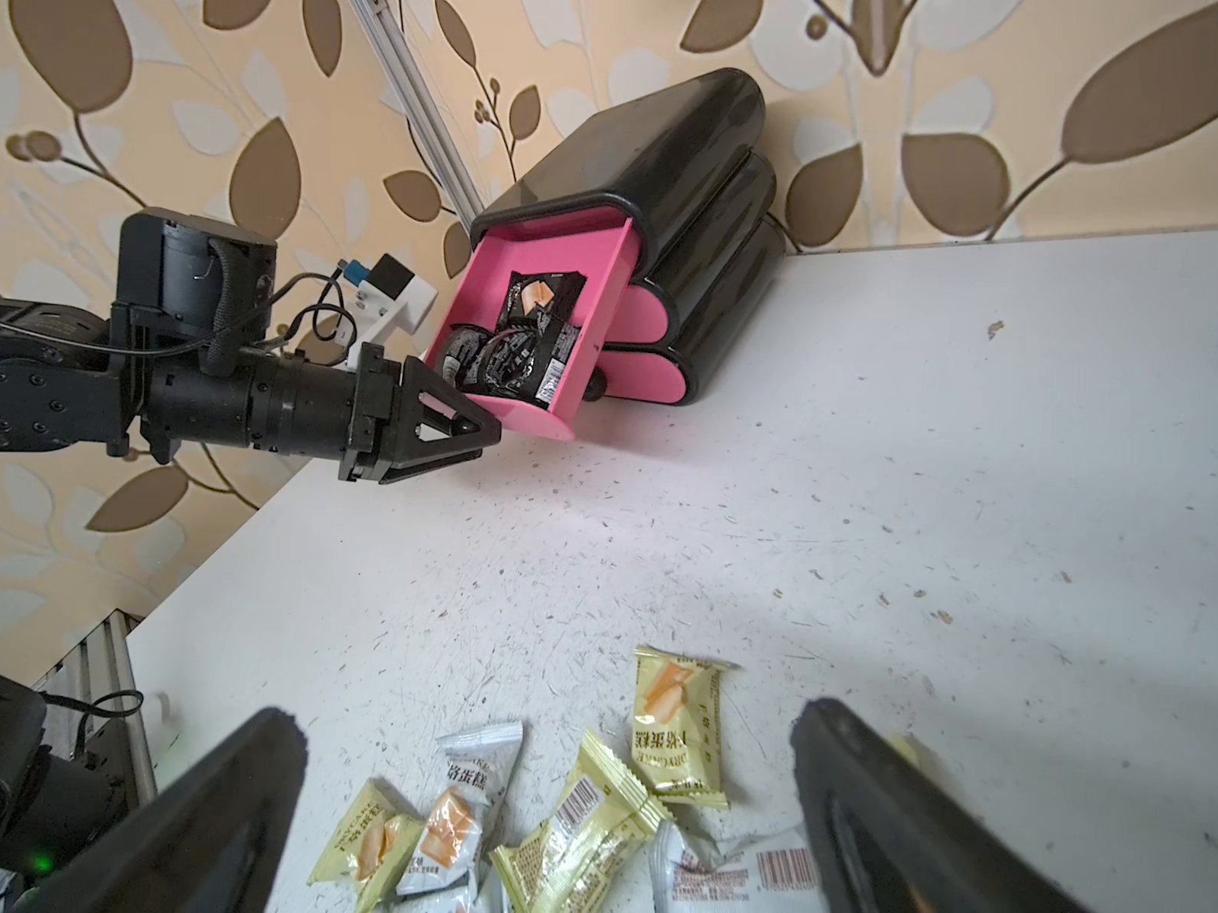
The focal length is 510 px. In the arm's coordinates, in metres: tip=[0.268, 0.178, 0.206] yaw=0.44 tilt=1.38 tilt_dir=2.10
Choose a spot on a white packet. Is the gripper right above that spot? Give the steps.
White packet: at (477, 752)
Spot straight below the gripper: below the picture
Offset right in the picture ≈ -0.129 m
Offset up in the picture ≈ 0.092 m
Picture right, in the arm's axes = (cos(yaw), sin(yaw)) = (cos(0.44), sin(0.44)) = (0.905, 0.426)
Picture up, in the arm's axes = (-sin(yaw), cos(yaw)) = (-0.426, 0.905)
Move = offset right × picture right + offset up × picture up = -0.129 × (0.905, 0.426) + 0.092 × (-0.426, 0.905) = (-0.156, 0.028) m
New position = tip + move = (0.268, 0.178) + (-0.156, 0.028) = (0.112, 0.206) m
Length of the move = √((-0.156)² + 0.028²) = 0.158 m
Lined up (within 0.02 m)? 0.158 ≥ 0.02, so no
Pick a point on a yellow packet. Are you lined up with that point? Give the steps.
Yellow packet: at (675, 705)
Spot straight below the gripper: below the picture
Offset right in the picture ≈ -0.004 m
Offset up in the picture ≈ 0.087 m
Picture right, in the arm's axes = (cos(yaw), sin(yaw)) = (cos(0.44), sin(0.44)) = (0.905, 0.426)
Picture up, in the arm's axes = (-sin(yaw), cos(yaw)) = (-0.426, 0.905)
Move = offset right × picture right + offset up × picture up = -0.004 × (0.905, 0.426) + 0.087 × (-0.426, 0.905) = (-0.041, 0.077) m
New position = tip + move = (0.268, 0.178) + (-0.041, 0.077) = (0.227, 0.255) m
Length of the move = √((-0.041)² + 0.077²) = 0.087 m
Lined up (within 0.02 m)? 0.087 ≥ 0.02, so no
